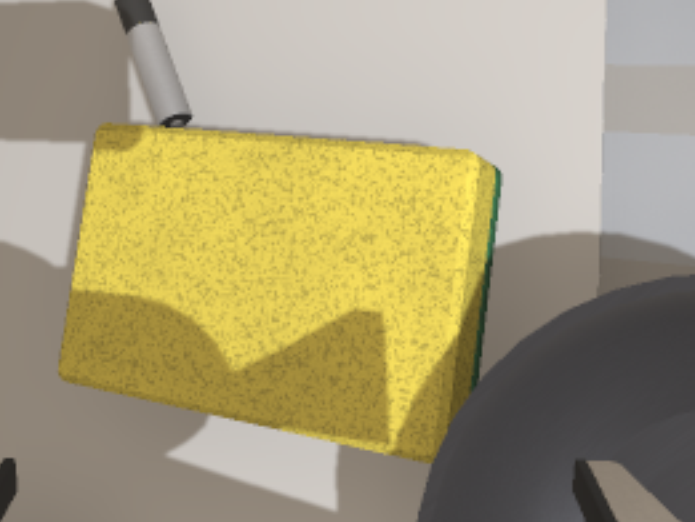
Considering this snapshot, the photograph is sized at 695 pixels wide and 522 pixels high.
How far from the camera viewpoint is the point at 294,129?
25.1 cm

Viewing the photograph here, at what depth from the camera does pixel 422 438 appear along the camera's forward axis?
8.09 inches

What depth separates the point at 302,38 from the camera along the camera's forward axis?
25.2cm

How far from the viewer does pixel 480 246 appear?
8.45 inches

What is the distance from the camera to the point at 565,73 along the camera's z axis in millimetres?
223

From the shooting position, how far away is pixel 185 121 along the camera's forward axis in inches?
10.32

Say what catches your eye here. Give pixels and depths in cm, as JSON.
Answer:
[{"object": "battery", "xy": [153, 59], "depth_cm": 25.9}, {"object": "sponge", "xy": [286, 280], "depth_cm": 22.0}]

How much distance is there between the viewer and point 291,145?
222 millimetres
